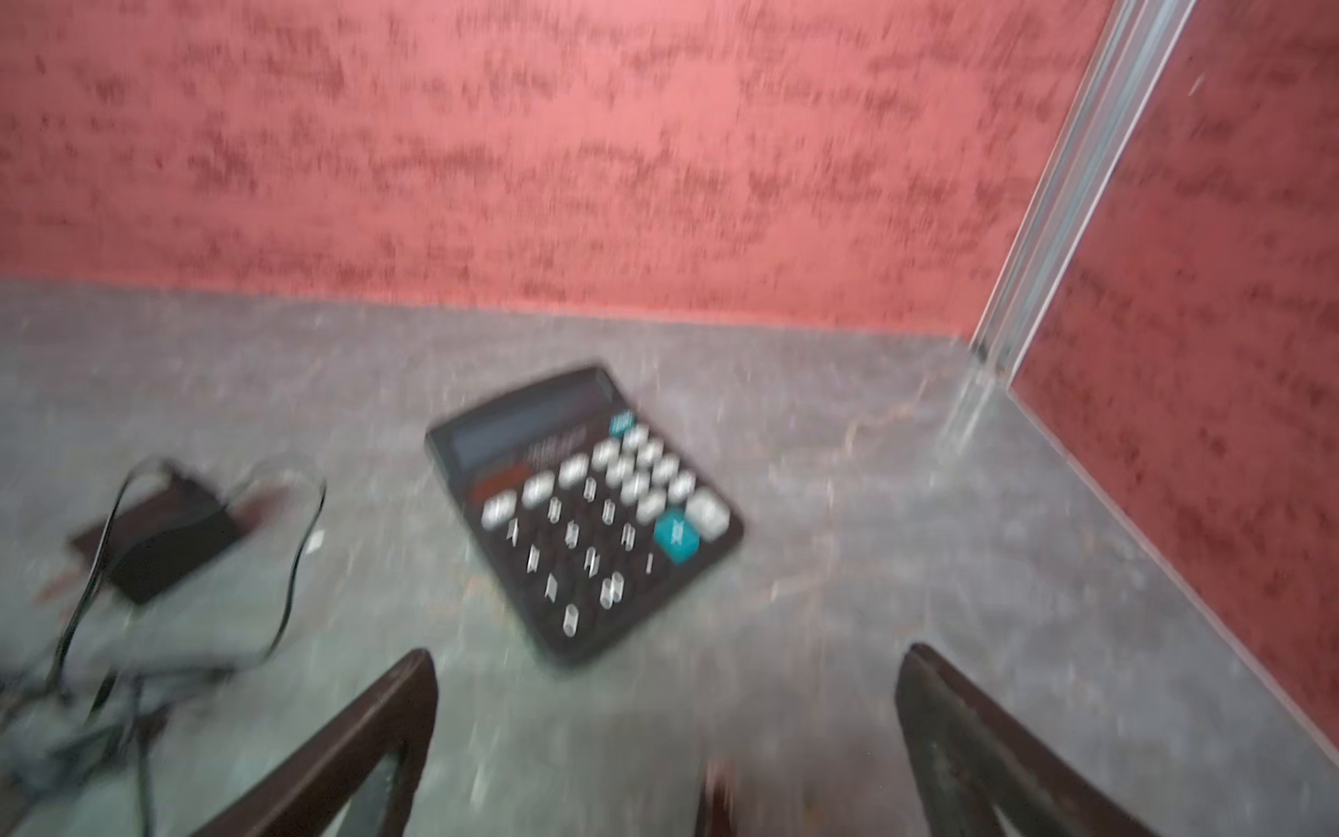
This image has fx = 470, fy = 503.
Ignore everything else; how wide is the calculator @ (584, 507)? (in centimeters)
I'd estimate 11.7 centimeters.
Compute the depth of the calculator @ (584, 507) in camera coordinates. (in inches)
Estimated at 9.7 inches.
